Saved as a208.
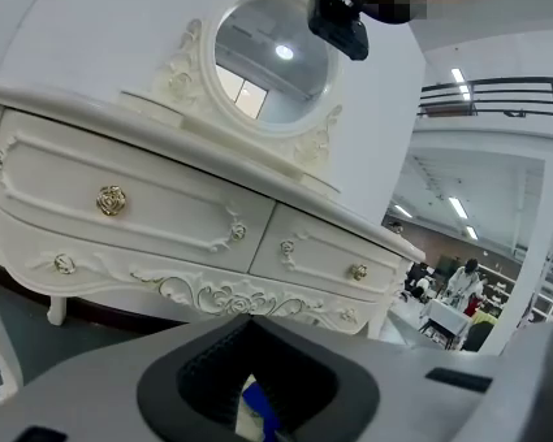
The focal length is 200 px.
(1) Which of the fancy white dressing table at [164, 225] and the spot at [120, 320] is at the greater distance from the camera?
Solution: the spot at [120, 320]
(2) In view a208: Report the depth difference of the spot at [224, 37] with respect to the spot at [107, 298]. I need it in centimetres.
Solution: around -7.6cm
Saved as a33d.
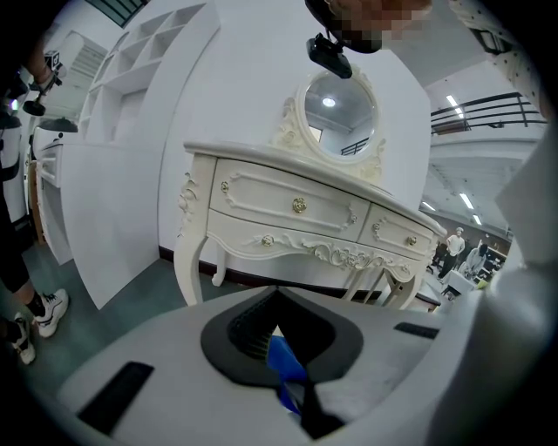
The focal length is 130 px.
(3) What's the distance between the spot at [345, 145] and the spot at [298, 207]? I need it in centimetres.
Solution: around 63.9cm
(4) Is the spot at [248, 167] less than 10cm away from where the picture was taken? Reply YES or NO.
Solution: NO
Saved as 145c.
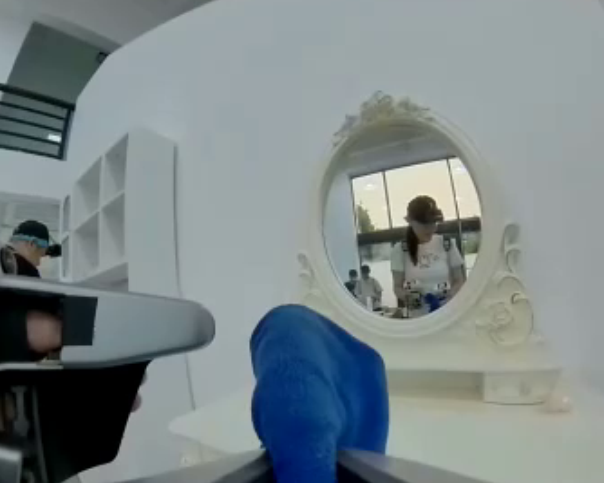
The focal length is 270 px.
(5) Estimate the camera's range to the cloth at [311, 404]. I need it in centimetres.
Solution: around 8.7cm
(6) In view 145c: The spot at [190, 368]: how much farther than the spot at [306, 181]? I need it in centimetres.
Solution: around 17.8cm
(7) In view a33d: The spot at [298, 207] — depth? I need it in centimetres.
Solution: around 26.5cm
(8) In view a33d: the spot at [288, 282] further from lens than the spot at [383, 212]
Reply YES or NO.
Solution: YES
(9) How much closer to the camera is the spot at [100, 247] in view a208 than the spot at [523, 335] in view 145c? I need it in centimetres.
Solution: 34.8cm
